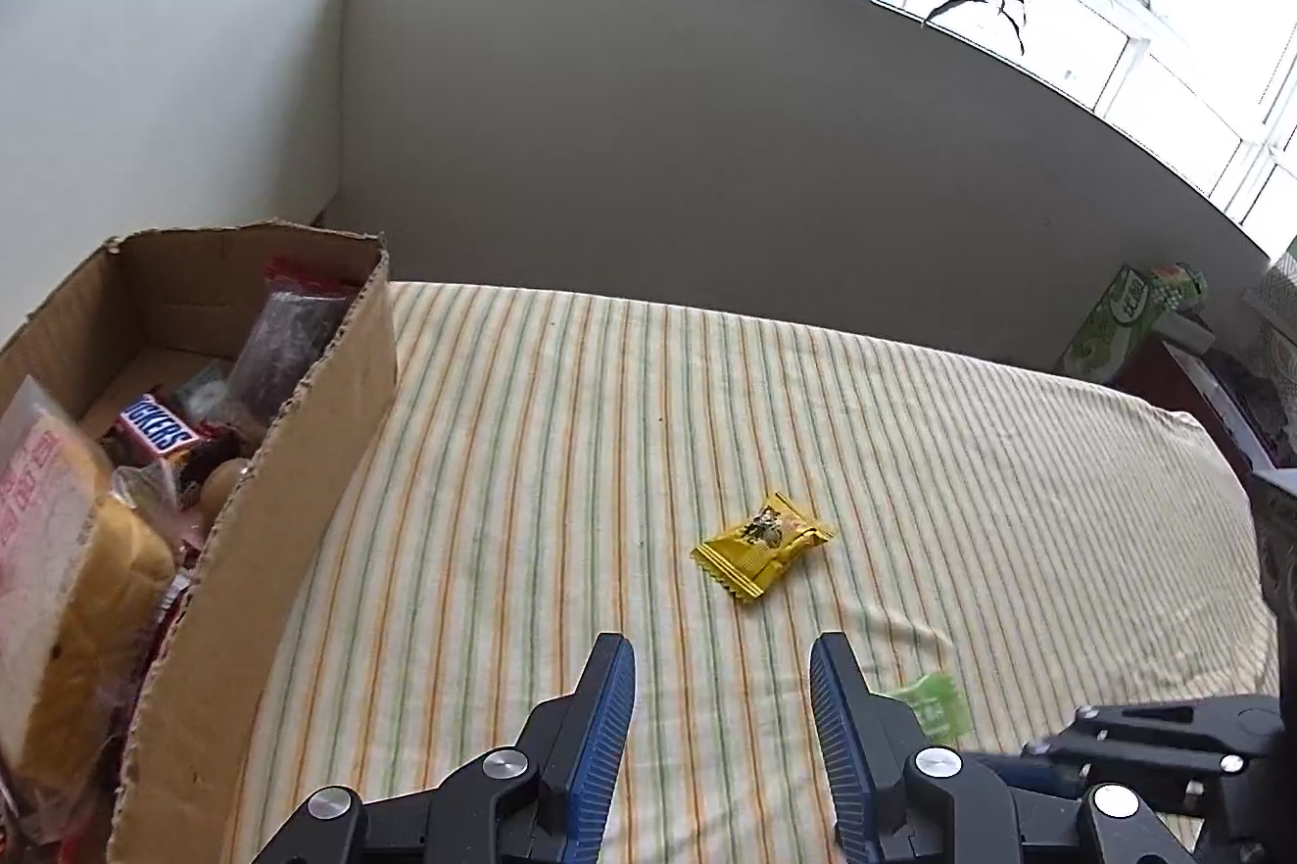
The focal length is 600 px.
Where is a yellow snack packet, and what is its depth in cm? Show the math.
Position in the image: (744, 556)
Opposite edges: (744, 521), (784, 571)
Size in pixels = sqrt((784 - 744)^2 + (571 - 521)^2) = 64 px
Real size ≈ 2.2 cm
Distance = focal length * real size / size in pixels = 600 * 2.2 / 64 = 20.6 cm
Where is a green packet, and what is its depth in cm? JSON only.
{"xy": [935, 698], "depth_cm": 18.7}
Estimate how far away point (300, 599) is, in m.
0.148
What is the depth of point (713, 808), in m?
0.149
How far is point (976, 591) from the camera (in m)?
0.227
